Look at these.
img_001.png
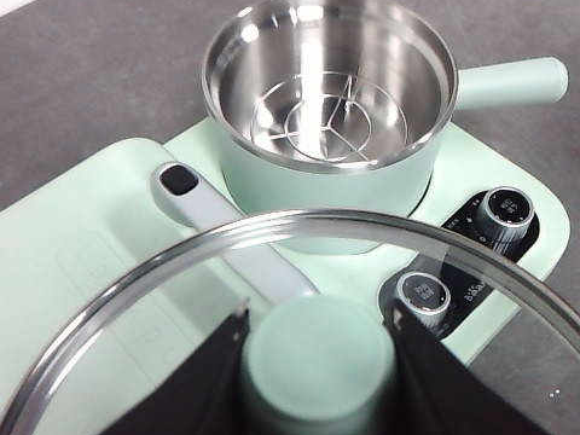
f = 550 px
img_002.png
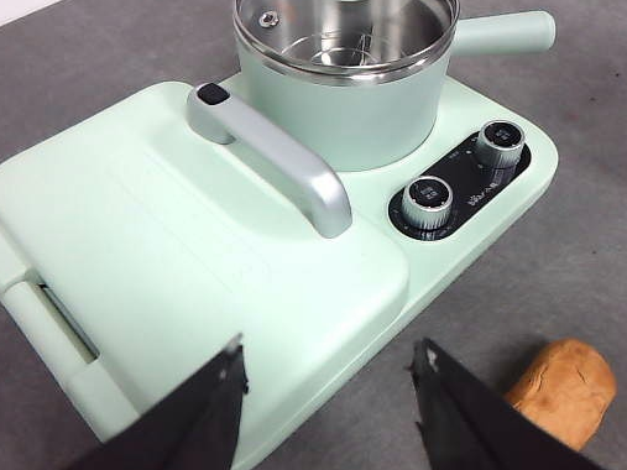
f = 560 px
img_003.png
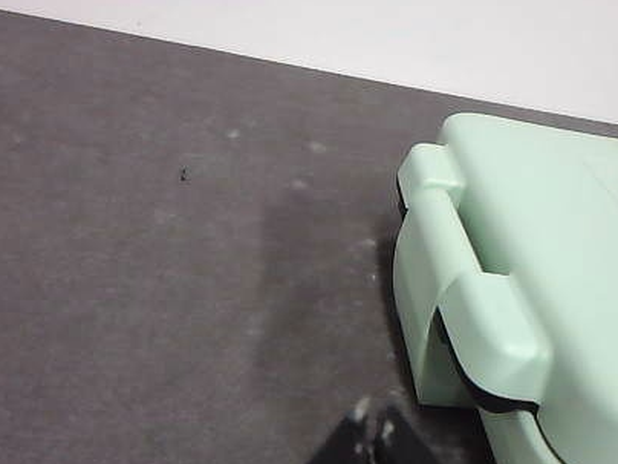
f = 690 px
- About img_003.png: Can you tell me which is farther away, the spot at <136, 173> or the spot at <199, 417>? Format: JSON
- {"answer": "spot at <136, 173>"}
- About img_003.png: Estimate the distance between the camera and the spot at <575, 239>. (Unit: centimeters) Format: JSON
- {"answer_cm": 27.9}
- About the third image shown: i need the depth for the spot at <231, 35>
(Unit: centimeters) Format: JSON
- {"answer_cm": 68.7}
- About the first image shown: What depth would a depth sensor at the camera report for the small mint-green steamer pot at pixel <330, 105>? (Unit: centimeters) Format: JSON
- {"answer_cm": 39.9}
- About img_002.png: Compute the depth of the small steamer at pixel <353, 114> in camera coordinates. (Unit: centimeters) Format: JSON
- {"answer_cm": 37.1}
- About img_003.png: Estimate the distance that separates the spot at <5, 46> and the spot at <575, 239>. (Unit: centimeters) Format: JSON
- {"answer_cm": 49.5}
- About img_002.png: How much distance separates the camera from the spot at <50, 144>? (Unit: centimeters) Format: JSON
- {"answer_cm": 39.7}
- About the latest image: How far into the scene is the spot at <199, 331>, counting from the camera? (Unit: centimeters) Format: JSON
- {"answer_cm": 32.5}
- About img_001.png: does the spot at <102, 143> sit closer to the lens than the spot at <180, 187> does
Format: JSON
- {"answer": false}
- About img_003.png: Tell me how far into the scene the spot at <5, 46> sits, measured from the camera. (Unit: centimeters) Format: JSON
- {"answer_cm": 59.2}
